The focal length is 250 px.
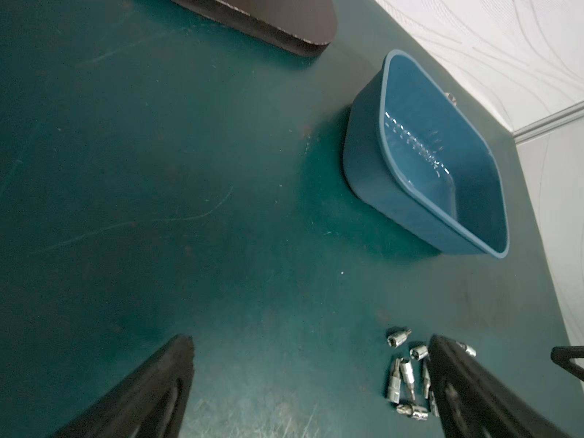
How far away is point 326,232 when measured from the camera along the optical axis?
0.22 m

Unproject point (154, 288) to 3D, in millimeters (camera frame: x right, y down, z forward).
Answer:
(-77, 36, 147)

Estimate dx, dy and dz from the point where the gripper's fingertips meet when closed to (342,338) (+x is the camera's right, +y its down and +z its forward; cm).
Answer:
(3.4, 4.5, 10.7)

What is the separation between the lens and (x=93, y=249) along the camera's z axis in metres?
0.14

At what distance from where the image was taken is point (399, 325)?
241 mm

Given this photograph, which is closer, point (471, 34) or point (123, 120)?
point (123, 120)

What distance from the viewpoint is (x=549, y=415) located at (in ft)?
1.19

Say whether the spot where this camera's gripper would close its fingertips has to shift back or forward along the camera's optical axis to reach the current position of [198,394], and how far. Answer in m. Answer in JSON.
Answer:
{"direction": "forward", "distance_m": 0.050}

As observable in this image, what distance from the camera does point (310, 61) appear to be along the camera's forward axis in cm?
26.0

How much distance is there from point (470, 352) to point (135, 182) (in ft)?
1.25

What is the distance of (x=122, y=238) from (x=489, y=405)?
0.17 metres

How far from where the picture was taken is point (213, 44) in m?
0.20

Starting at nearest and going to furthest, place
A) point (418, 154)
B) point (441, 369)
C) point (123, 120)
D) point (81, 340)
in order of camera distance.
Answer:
point (441, 369) < point (81, 340) < point (123, 120) < point (418, 154)

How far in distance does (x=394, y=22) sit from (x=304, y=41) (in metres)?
0.27

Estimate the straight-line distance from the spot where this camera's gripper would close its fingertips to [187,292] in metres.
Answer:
0.09

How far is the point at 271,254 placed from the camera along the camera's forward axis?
18.8cm

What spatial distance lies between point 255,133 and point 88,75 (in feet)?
0.34

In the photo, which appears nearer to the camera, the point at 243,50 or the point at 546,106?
the point at 243,50

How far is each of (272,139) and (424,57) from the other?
15.82 inches

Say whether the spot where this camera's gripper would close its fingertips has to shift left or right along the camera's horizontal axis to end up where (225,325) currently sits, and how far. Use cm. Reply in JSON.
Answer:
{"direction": "left", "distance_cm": 5.0}

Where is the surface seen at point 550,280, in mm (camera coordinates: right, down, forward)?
(596, 133, 518)

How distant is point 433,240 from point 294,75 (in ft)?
0.75

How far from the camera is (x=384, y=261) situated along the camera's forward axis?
25.0 centimetres

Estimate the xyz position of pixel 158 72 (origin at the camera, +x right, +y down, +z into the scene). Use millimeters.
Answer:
(-91, -94, 175)

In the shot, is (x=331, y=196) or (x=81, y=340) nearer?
(x=81, y=340)

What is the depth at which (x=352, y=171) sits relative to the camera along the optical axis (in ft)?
0.75

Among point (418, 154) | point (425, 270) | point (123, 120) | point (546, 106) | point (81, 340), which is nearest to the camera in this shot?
point (81, 340)
